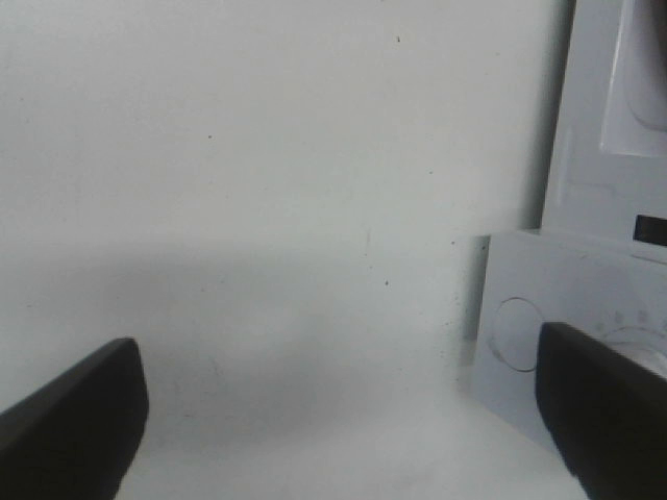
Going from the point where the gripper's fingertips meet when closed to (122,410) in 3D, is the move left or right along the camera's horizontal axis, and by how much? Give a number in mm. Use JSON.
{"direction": "left", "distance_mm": 47}

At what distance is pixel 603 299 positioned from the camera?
206 millimetres

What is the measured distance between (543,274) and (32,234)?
8.20 inches

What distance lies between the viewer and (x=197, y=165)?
8.41 inches

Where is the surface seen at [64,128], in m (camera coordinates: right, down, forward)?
(-0.098, -0.037, 0.190)

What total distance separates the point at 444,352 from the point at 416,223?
0.081 metres

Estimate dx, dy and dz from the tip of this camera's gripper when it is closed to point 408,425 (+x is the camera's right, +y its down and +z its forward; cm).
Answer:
(3.7, 7.2, 18.2)

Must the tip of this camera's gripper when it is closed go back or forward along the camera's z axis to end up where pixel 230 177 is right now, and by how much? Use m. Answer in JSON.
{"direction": "forward", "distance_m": 0.105}

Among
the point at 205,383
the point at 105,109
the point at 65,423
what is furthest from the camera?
the point at 205,383

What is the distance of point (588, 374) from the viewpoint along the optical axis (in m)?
0.100

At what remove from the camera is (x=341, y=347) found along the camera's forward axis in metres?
0.266

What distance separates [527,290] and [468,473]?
154mm

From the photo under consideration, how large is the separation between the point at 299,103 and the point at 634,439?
17.8 cm

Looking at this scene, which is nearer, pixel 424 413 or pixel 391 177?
pixel 391 177

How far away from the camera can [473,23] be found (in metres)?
0.257

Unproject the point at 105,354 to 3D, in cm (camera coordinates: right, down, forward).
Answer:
(-4.5, 2.4, 10.4)

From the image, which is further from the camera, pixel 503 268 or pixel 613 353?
pixel 503 268

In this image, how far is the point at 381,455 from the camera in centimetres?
29.4

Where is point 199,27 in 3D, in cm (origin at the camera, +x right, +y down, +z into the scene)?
(-5.2, -7.9, 20.3)

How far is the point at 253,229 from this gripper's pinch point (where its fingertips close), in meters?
0.128

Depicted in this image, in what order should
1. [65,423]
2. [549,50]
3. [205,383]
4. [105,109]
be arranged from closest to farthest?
1. [65,423]
2. [105,109]
3. [205,383]
4. [549,50]

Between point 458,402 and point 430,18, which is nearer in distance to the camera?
point 430,18

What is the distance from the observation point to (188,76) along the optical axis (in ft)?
0.671

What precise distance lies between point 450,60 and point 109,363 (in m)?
0.214

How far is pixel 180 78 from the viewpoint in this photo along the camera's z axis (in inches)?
8.02

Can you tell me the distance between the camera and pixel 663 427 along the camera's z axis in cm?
8.0

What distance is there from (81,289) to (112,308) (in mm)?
14
